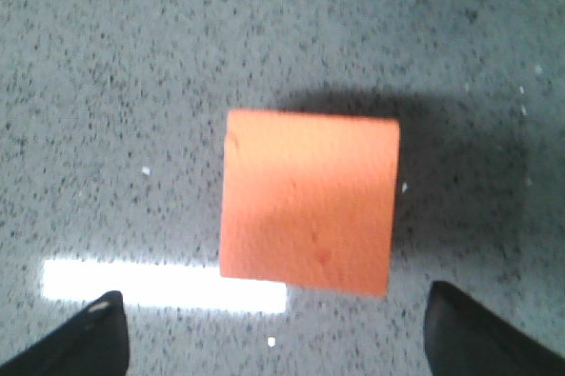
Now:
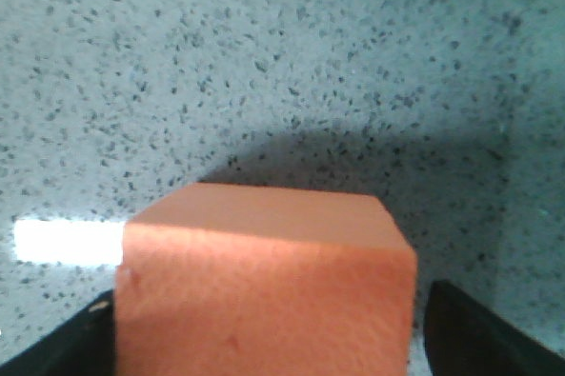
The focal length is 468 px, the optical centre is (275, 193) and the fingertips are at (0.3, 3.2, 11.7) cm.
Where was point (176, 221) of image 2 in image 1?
[260, 111]
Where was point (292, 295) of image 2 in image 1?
[327, 153]
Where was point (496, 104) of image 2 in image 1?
[463, 71]
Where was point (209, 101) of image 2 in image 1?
[267, 71]
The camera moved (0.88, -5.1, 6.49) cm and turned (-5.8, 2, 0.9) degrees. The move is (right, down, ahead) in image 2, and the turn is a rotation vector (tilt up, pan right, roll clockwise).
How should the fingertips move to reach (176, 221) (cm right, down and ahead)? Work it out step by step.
Same point in image 1: (260, 111)
Lens distortion: small
With the camera's turn undone = (260, 111) rotated by (5.8, -2, -0.9) degrees = (241, 61)
Parallax in y = 61 − 221 = -160 px
Pixels from centre = 61 − 193 = -132 px
Depth = (focal length × move down − pixels from centre × move ahead) ÷ parallax = (468 × (-5.1) − (-132) × 6.49) ÷ (-160) = (-2386.8 − (-856.68)) ÷ (-160) = -1530.12 ÷ (-160) = 9.6 cm
Right of the camera = (x − centre x) × depth ÷ focal length = (176 − 275) × 9.6 ÷ 468 = -2.0 cm
Down from the camera = (y − centre y) × depth ÷ focal length = (221 − 193) × 9.6 ÷ 468 = 0.6 cm
Offset = (right, down, depth) − fingertips = (-2.0, 0.6, 9.6) − (0.3, 3.2, 11.7) = (-2.3, -2.6, -2.1) cm
Between the fingers? no
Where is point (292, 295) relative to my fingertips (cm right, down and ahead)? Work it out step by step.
Same point in image 1: (327, 153)
Lens distortion: small
With the camera's turn undone = (327, 153) rotated by (5.8, -2, -0.9) degrees = (310, 104)
Parallax in y = 104 − 295 = -191 px
Pixels from centre = 104 − 193 = -89 px
Depth = (focal length × move down − pixels from centre × move ahead) ÷ parallax = (468 × (-5.1) − (-89) × 6.49) ÷ (-191) = (-2386.8 − (-577.61)) ÷ (-191) = -1809.19 ÷ (-191) = 9.5 cm
Right of the camera = (x − centre x) × depth ÷ focal length = (292 − 275) × 9.5 ÷ 468 = 0.3 cm
Down from the camera = (y − centre y) × depth ÷ focal length = (295 − 193) × 9.5 ÷ 468 = 2.1 cm
Offset = (right, down, depth) − fingertips = (0.3, 2.1, 9.5) − (0.3, 3.2, 11.7) = (0.0, -1.1, -2.2) cm
Between the fingers? no
